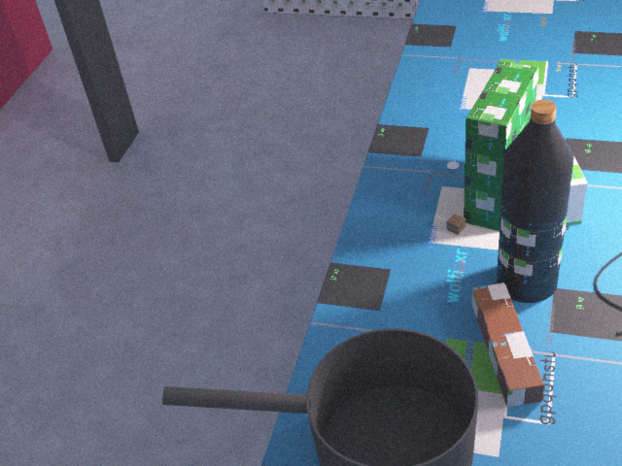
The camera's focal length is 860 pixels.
Next, the distance between point (515,183) and the box at (493,137).
=> roughly 0.148 m
I'd like the distance from the camera to point (450,146).
=> 1.503 m, roughly.
If I'm looking through this camera, how far away is the bottle at (534,207)?
=> Approximately 1.097 m.
For my depth test, please say which of point (498,279) and point (313,383) is the farther object.
=> I'd go with point (498,279).
The box at (493,137) is how far from the camera?
=> Roughly 1.217 m from the viewpoint.
Estimate the camera's range to point (442,368).
=> The camera is 1.070 m from point (442,368).
Depth-wise, which is further back, point (293,243) or point (515,183)?
=> Point (293,243).
